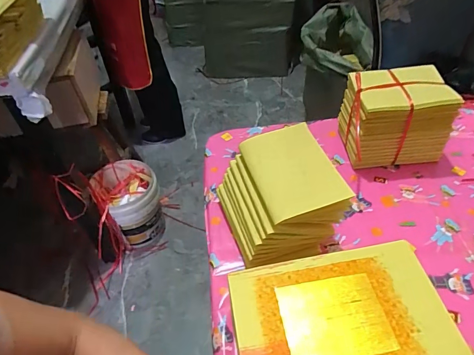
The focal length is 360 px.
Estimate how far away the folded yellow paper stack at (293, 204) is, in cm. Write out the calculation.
Opposite edges: (262, 133), (308, 256)
Physical span ≈ 19.4 cm
Span in the image = √((308 - 262)² + (256 - 133)²) = 131 px
Distance from the camera = focal length × physical span / span in the image = 360 × 19.4 / 131 = 53.3 cm
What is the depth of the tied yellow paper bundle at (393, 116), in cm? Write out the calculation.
Opposite edges: (337, 117), (456, 116)
Physical span ≈ 21.6 cm
Span in the image = √((456 - 337)² + (117 - 116)²) = 119 px
Distance from the camera = focal length × physical span / span in the image = 360 × 21.6 / 119 = 65.3 cm
